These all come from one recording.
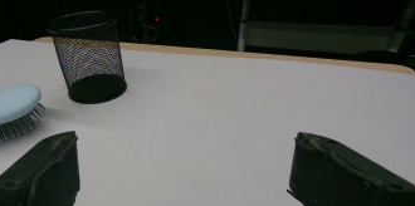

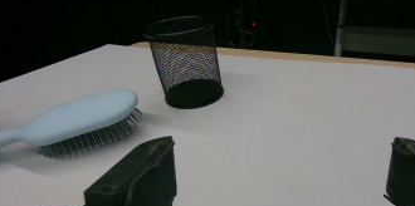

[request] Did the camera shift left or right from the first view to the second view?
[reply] Left.
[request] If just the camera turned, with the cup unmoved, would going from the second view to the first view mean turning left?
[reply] No.
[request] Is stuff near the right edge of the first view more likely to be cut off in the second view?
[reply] Yes.
